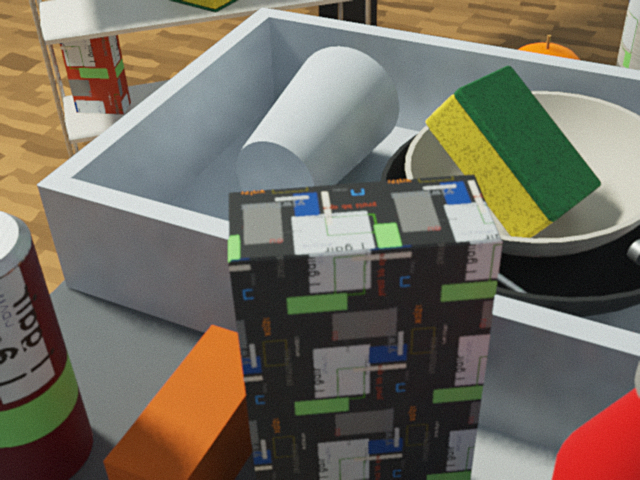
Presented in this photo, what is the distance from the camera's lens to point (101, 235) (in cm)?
46.4

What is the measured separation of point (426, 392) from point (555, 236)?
0.716 feet

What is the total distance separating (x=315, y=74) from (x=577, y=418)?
0.28 m

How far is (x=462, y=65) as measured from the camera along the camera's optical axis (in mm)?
584

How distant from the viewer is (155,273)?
462 millimetres

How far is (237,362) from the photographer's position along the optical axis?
401 mm

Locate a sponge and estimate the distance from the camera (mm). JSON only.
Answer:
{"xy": [513, 152], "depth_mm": 457}

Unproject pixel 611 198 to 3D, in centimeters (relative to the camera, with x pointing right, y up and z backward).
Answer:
(17.7, 2.5, -50.9)

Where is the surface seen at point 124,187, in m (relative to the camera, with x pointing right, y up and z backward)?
(-0.121, 0.032, -0.517)

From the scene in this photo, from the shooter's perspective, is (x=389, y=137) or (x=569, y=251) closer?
(x=569, y=251)

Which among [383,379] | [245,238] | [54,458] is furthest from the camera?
[54,458]

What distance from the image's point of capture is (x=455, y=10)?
89.69 inches

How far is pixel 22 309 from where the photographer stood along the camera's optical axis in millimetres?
333

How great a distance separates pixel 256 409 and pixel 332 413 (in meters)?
0.03

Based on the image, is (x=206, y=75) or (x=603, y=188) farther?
(x=206, y=75)

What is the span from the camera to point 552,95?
21.53 inches

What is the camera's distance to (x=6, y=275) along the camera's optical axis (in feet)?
1.05

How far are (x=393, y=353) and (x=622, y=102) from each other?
1.099 ft
